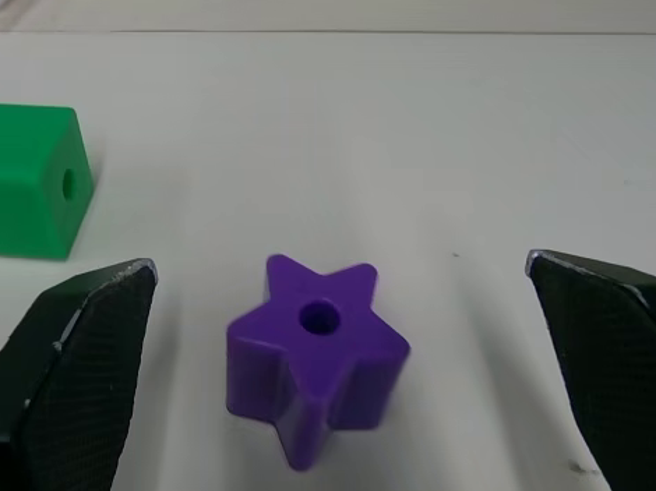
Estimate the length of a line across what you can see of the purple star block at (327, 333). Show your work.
Actual size ≈ 3.8 cm
Opposite edges: (274, 425), (367, 265)
Size in the image = √((367 - 274)² + (425 - 265)²) = 185 px
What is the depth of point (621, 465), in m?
0.075
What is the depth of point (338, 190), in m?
0.175
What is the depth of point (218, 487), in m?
0.110
